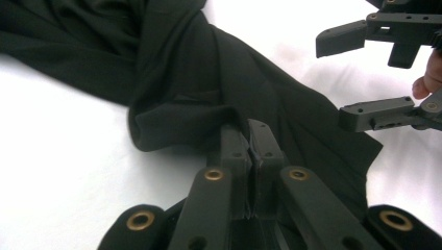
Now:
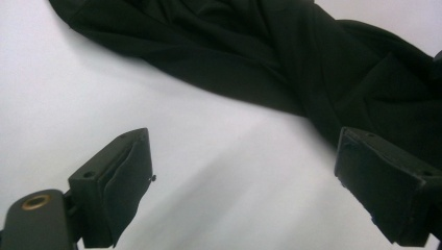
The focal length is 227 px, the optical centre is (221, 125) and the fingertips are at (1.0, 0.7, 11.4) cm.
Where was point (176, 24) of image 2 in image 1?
[64, 18]
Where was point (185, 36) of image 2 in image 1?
[69, 34]
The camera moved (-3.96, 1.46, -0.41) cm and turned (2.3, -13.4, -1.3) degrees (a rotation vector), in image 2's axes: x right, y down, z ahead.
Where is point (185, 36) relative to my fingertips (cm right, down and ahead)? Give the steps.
In image 1: (69, 34)
Lens distortion: small
With the camera's turn undone = (69, 34) rotated by (-2.3, 13.4, 1.3) degrees = (140, 51)
Disparity in x = 140 − 185 = -45 px
Pixels from centre = 140 − 221 = -81 px
Depth = (focal length × move right − pixels from centre × move ahead) ÷ disparity = (227 × (-3.96) − (-81) × (-0.41)) ÷ (-45) = (-898.92 − 33.21) ÷ (-45) = -932.13 ÷ (-45) = 20.7 cm
Right of the camera = (x − centre x) × depth ÷ focal length = (185 − 221) × 20.7 ÷ 227 = -3.3 cm
Down from the camera = (y − centre y) × depth ÷ focal length = (36 − 125) × 20.7 ÷ 227 = -8.1 cm
From the fingertips = (right, down, depth) − fingertips = (-3.3, -8.1, 20.7) − (1.0, 0.7, 11.4) = (-4.3, -8.8, 9.3) cm
Between the fingers? no
